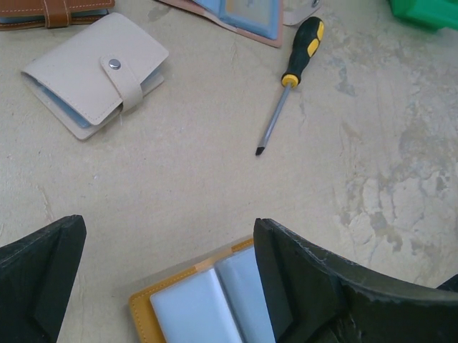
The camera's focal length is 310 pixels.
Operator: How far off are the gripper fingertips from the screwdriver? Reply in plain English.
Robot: The Euclidean distance from the gripper fingertips to the screwdriver is 12.2 inches.
